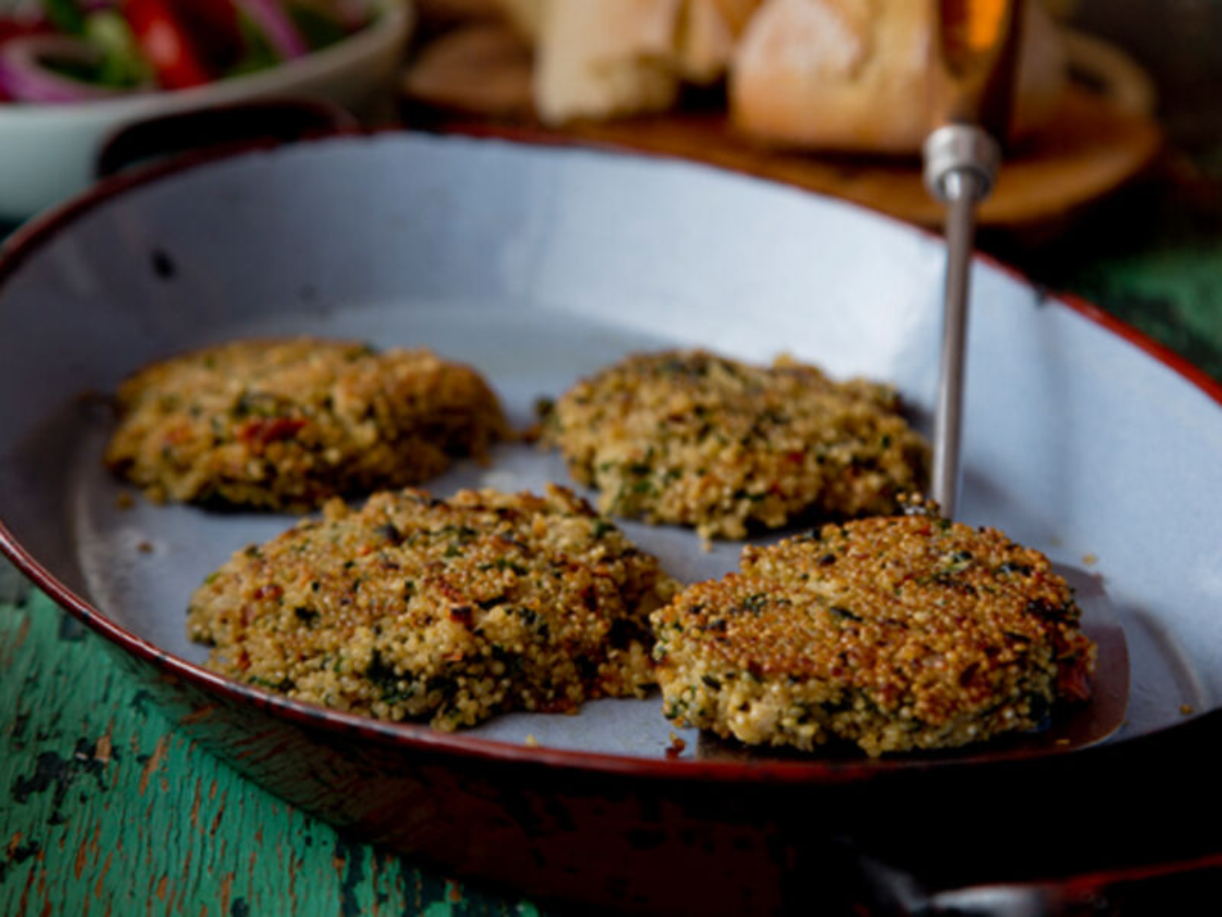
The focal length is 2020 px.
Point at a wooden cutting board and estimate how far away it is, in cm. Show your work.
Position in the image: (706, 133)
Edge pixels: (400, 84), (1140, 170)
Span in the image = √((1140 − 400)² + (170 − 84)²) = 745 px
Physical span ≈ 22.2 cm
Depth = focal length × physical span / span in the image = 2020 × 22.2 / 745 = 60.2 cm
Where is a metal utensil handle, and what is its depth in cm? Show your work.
Position in the image: (961, 194)
Edge pixels: (946, 515), (964, 124)
Span in the image = √((964 − 946)² + (515 − 124)²) = 391 px
Physical span ≈ 9.0 cm
Depth = focal length × physical span / span in the image = 2020 × 9.0 / 391 = 46.5 cm
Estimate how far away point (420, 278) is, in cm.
55.4
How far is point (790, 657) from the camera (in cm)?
36.8
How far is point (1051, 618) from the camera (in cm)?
37.8
